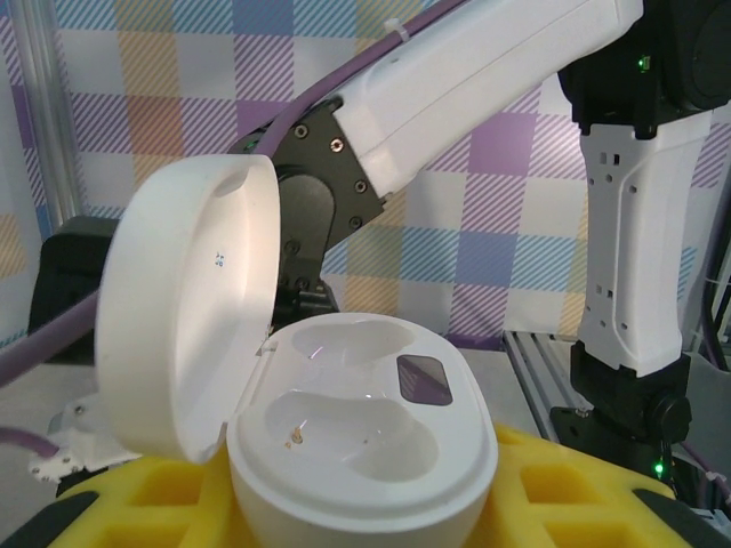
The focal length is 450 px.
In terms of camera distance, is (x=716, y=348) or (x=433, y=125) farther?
(x=716, y=348)

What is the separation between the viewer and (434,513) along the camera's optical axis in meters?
0.051

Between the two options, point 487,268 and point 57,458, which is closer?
point 57,458

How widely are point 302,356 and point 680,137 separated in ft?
1.004

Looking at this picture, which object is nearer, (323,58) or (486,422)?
(486,422)

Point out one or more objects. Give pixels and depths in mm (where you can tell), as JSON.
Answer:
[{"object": "lid", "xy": [187, 308]}, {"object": "white charging case", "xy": [363, 428], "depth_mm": 63}]

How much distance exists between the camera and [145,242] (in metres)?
0.050

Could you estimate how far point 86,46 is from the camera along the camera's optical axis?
0.664 meters

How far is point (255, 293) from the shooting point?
3.62 inches

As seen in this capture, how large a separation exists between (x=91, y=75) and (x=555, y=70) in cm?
70.3

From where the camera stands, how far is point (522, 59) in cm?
22.7

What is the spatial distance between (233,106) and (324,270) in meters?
0.287

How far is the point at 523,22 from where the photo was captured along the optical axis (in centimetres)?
22.1

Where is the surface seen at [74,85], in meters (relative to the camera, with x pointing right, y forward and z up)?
(-0.438, 0.683, 0.293)

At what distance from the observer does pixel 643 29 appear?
0.821 ft

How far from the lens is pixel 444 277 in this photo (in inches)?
28.46

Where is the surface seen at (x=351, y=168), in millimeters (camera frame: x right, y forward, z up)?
(-4, 206, 49)

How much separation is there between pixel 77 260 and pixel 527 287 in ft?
2.138
